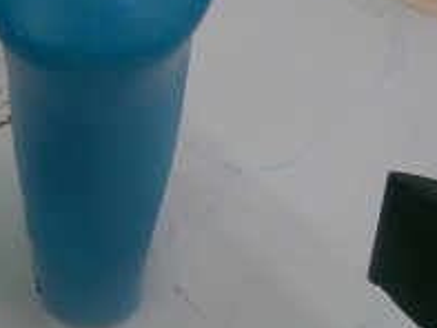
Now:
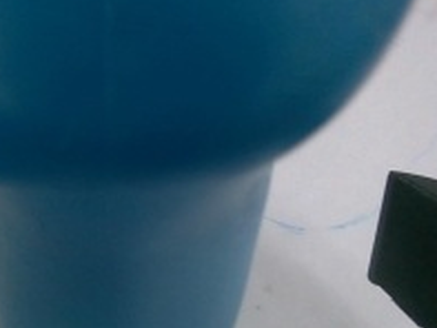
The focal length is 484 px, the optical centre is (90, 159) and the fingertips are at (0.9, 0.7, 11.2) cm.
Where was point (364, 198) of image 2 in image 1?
[290, 147]
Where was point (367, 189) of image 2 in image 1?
[292, 140]
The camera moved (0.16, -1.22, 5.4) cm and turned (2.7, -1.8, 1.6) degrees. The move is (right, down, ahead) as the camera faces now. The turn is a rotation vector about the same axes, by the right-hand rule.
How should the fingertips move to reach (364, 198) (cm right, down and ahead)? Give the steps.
In image 1: (290, 147)
Lens distortion: small
Without the rotation = (290, 147) rotated by (-2.7, 1.8, -1.6) degrees = (308, 164)
Parallax in x = 308 - 364 = -56 px
Pixels from centre = 308 - 90 = 218 px
Depth = (focal length * move right - pixels from centre * move ahead) / parallax = (484 * 0.16 - 218 * 5.4) / (-56) = (77.44 - 1177.2) / (-56) = -1099.76 / (-56) = 19.6 cm
Right of the camera = (x - centre x) * depth / focal length = (364 - 90) * 19.6 / 484 = 11.1 cm
Down from the camera = (y - centre y) * depth / focal length = (198 - 159) * 19.6 / 484 = 1.6 cm
Offset = (right, down, depth) - fingertips = (11.1, 1.6, 19.6) - (0.9, 0.7, 11.2) = (10.2, 0.9, 8.4) cm
If I closed now, would that point be between the fingertips? no
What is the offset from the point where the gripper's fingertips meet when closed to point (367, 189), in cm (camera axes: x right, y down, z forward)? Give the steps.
In image 1: (292, 140)
Lens distortion: small
Without the rotation = (292, 140) rotated by (-2.7, 1.8, -1.6) degrees = (310, 157)
Parallax in x = 310 - 367 = -57 px
Pixels from centre = 310 - 90 = 220 px
Depth = (focal length * move right - pixels from centre * move ahead) / parallax = (484 * 0.16 - 220 * 5.4) / (-57) = (77.44 - 1188) / (-57) = -1110.56 / (-57) = 19.5 cm
Right of the camera = (x - centre x) * depth / focal length = (367 - 90) * 19.5 / 484 = 11.2 cm
Down from the camera = (y - centre y) * depth / focal length = (189 - 159) * 19.5 / 484 = 1.2 cm
Offset = (right, down, depth) - fingertips = (11.2, 1.2, 19.5) - (0.9, 0.7, 11.2) = (10.3, 0.5, 8.3) cm
If I closed now, would that point be between the fingertips? no
